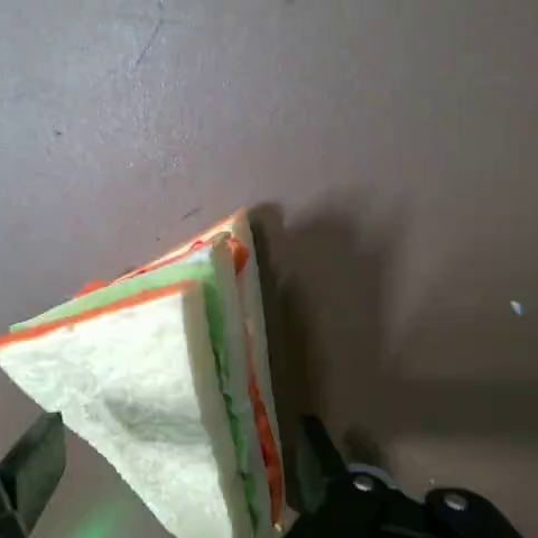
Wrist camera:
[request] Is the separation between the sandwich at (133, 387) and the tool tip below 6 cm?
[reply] Yes
